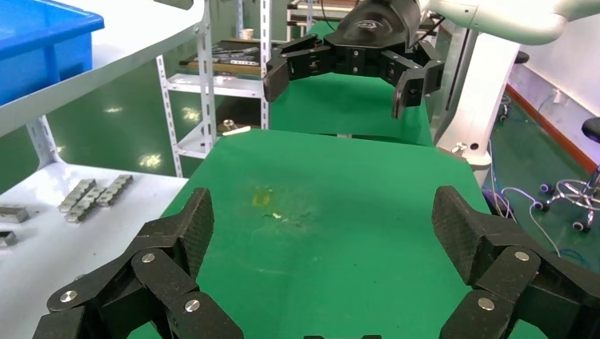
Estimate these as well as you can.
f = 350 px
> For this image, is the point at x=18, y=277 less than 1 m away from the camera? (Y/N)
Y.
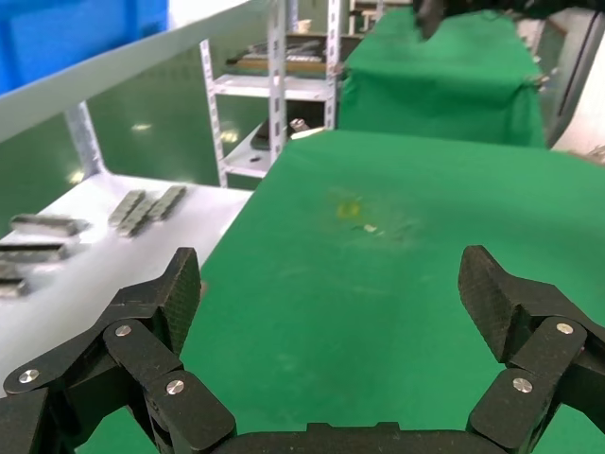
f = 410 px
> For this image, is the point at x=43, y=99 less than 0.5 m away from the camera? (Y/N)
Y.
